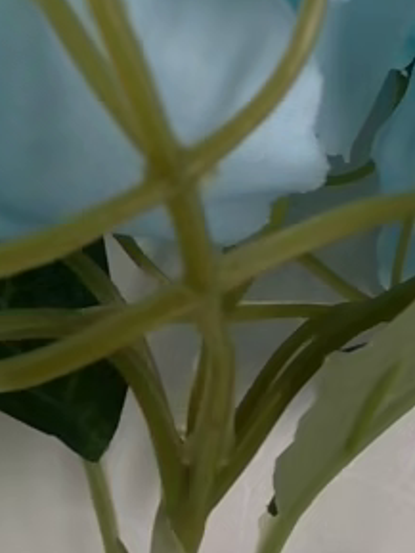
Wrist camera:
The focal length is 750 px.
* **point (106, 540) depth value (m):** 0.117
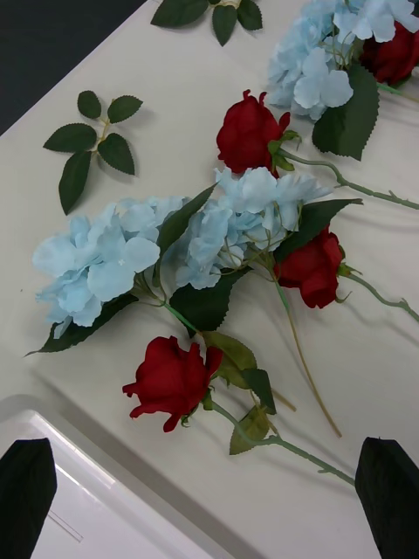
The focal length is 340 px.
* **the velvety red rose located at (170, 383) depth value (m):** 0.287
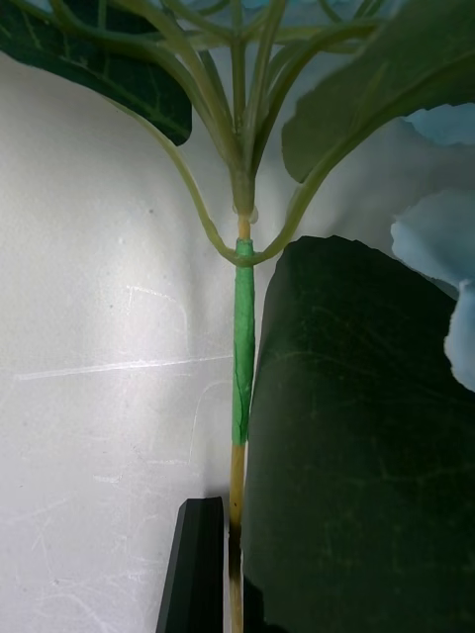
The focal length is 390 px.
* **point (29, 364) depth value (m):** 0.109
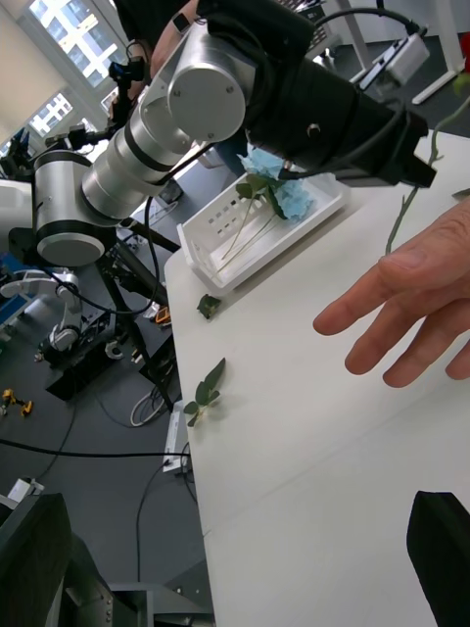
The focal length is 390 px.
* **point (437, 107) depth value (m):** 2.279
